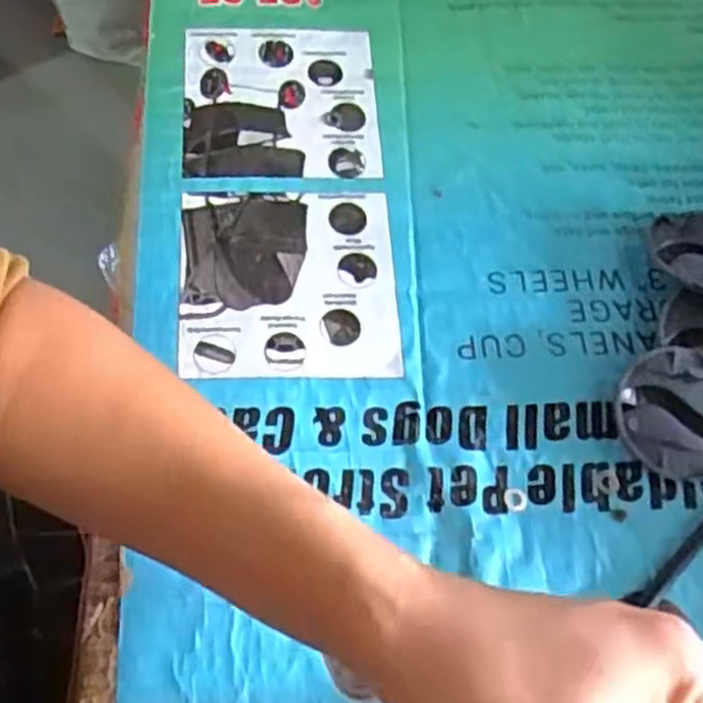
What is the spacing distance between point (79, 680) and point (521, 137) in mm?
336

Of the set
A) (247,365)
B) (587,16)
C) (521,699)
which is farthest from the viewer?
(587,16)

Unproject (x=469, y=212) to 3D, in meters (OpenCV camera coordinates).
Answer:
(0.059, -0.073, 0.419)

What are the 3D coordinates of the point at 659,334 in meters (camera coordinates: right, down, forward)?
(0.143, -0.010, 0.397)

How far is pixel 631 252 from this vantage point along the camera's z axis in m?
0.42

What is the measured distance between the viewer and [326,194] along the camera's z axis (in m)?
0.41

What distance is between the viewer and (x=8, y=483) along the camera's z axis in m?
0.28

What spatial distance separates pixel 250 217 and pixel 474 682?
247 mm

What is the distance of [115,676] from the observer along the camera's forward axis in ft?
1.07

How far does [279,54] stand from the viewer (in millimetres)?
439

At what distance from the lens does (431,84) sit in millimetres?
444

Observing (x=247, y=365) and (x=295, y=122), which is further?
(x=295, y=122)

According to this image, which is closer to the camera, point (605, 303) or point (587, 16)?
point (605, 303)

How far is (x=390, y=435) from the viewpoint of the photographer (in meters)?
0.38

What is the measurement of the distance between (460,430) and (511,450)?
0.080 feet

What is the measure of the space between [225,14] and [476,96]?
5.93 inches

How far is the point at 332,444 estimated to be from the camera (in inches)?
14.50

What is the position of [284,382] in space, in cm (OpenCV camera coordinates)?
(-3.2, 1.3, 37.3)

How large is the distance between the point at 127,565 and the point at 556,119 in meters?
0.32

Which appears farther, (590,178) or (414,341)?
(590,178)

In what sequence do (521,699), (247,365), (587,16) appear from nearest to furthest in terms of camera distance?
(521,699), (247,365), (587,16)

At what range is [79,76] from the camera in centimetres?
127.3

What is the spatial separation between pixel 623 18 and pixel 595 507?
0.29m
